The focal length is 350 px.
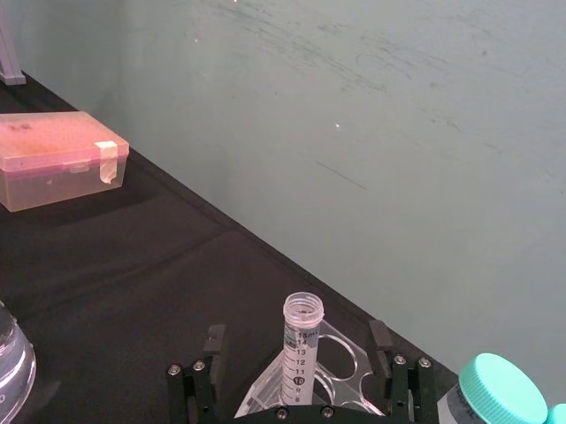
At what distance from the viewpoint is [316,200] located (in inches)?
29.69

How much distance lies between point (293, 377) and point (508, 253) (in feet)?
1.87

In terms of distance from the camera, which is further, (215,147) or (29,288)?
(215,147)

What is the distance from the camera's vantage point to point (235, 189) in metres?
0.86

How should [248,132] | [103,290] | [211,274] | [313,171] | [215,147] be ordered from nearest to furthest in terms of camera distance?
1. [103,290]
2. [211,274]
3. [313,171]
4. [248,132]
5. [215,147]

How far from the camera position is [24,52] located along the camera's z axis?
1144 mm

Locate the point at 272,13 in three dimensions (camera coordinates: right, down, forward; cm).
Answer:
(-1.7, -38.7, 67.1)

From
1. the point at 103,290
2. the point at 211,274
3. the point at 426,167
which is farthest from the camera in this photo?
the point at 426,167

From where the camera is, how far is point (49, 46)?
1.06 meters

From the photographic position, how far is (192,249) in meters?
0.35

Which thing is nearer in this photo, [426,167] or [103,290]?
[103,290]

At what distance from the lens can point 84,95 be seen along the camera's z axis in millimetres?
1045

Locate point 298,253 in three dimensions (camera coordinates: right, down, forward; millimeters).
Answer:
(39, 96, 826)

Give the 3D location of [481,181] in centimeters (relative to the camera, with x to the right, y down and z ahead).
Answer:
(33.3, -5.2, 57.7)

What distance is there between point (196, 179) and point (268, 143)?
248 millimetres

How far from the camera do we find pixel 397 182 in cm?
65.3

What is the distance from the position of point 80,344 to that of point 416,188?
0.57 metres

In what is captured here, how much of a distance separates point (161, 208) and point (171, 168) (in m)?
0.60

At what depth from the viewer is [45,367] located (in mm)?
214

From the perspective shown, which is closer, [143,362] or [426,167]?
[143,362]

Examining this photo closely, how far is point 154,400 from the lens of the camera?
0.22 meters

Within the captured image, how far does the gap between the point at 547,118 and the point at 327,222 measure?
41.6 cm

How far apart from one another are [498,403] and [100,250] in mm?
301
